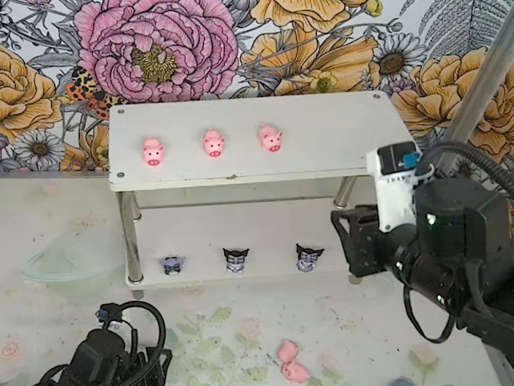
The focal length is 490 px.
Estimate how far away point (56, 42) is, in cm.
99.4
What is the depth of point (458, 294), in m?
0.452
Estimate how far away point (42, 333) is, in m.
0.953
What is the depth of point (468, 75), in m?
1.064
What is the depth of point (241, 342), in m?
0.945
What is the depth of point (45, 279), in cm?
103.3
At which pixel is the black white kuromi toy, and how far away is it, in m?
(235, 259), 0.939 m
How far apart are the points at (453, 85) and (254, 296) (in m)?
0.648
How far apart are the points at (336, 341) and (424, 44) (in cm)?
63.3
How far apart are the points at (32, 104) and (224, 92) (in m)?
0.433
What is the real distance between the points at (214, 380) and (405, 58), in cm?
77.2
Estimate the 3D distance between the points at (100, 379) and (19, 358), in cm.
31.2
